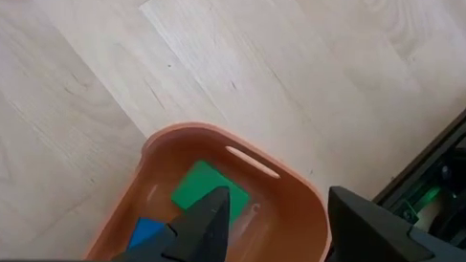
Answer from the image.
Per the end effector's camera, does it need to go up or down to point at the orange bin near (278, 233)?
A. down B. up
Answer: A. down
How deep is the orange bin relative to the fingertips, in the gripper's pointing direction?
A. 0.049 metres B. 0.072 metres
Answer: B. 0.072 metres
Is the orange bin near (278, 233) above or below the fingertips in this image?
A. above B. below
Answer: B. below
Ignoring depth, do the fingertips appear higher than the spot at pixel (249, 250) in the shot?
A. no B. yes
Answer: B. yes
